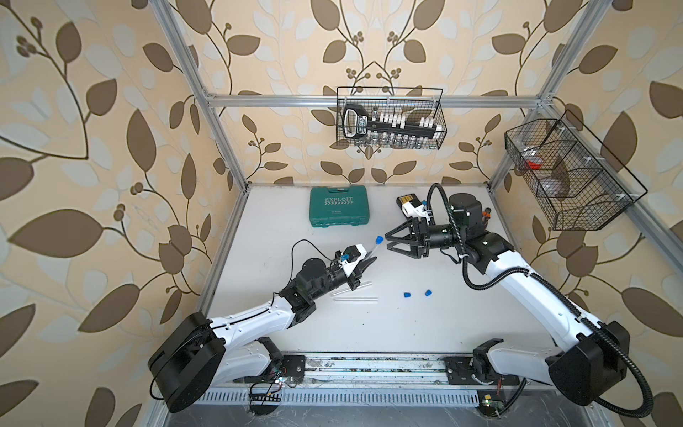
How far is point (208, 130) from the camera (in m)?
1.00
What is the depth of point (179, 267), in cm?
84.3
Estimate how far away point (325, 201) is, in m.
1.10
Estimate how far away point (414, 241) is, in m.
0.60
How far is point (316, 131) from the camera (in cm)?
103.1
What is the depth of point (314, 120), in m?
1.01
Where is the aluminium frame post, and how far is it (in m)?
(220, 125), 1.020 m
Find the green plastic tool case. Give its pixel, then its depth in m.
(330, 205), 1.089 m
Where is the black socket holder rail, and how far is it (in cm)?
(356, 124), 86.4 cm
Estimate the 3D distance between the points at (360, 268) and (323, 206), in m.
0.47
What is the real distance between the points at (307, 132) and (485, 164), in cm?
79.6
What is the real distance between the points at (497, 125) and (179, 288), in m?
1.27
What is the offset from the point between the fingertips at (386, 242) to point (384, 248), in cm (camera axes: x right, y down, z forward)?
-0.2, 2.1, 2.6
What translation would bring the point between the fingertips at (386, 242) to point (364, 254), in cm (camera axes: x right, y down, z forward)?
-5.6, 2.8, -2.3
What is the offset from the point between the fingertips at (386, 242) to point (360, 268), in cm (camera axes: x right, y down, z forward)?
-6.5, 7.1, 2.2
